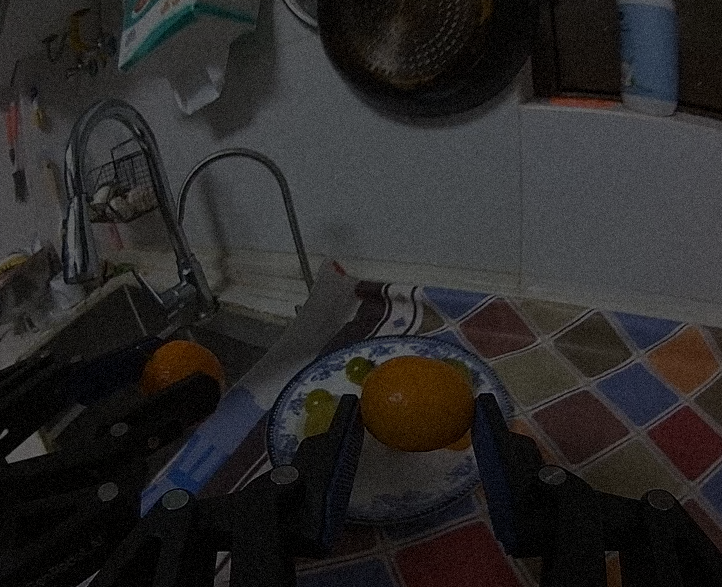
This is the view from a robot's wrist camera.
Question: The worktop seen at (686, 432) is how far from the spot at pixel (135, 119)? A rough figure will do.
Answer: 75 cm

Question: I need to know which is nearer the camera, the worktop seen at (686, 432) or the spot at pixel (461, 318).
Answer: the worktop seen at (686, 432)

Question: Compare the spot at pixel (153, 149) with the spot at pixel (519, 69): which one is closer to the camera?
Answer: the spot at pixel (519, 69)

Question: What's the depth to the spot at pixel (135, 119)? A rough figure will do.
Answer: 42 cm

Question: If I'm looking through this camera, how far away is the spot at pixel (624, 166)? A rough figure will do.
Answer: 27 cm

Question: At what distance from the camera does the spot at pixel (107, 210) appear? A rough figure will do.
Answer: 63 cm

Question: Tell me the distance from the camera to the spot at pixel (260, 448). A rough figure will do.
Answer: 33 cm

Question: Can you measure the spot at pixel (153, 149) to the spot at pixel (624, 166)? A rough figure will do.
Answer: 60 cm

